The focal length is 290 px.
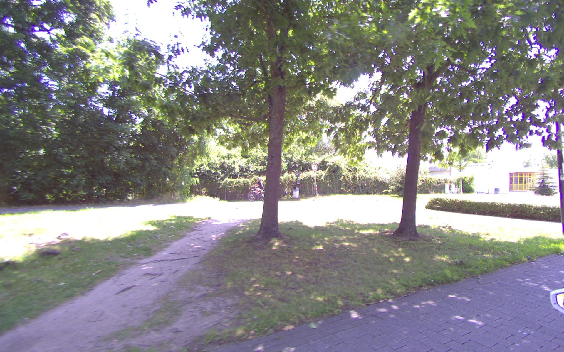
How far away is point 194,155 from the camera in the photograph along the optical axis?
17028 millimetres

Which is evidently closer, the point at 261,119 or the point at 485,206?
the point at 261,119

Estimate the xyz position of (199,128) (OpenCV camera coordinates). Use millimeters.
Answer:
(-2173, -1233, 7387)

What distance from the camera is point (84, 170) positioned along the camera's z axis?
43.7 feet

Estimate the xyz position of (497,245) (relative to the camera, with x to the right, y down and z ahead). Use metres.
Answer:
(4.80, 1.47, 6.51)

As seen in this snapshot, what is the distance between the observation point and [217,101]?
614 cm

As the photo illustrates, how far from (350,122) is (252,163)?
637 inches

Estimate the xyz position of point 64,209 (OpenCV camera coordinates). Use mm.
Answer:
(-8083, 1100, 10651)

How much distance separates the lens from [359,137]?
10.2 meters

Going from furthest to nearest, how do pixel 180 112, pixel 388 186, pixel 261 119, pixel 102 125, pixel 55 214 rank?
pixel 388 186 > pixel 102 125 > pixel 55 214 > pixel 261 119 > pixel 180 112

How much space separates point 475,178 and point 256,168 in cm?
3036

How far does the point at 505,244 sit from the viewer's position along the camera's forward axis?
677 cm

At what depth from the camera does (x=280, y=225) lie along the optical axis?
8.35 metres

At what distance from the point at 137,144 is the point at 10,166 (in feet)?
17.6

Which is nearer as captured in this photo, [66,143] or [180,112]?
[180,112]

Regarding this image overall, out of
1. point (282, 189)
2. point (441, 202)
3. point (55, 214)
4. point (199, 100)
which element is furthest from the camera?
point (282, 189)

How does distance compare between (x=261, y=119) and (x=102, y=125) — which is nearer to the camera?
(x=261, y=119)

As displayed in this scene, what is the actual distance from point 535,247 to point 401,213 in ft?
9.34

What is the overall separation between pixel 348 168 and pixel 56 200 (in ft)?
63.3

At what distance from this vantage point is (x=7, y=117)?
11357 millimetres

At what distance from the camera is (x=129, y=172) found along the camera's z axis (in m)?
14.5

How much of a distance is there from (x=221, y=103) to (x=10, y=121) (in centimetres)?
1047

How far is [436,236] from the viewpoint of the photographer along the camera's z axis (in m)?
7.34
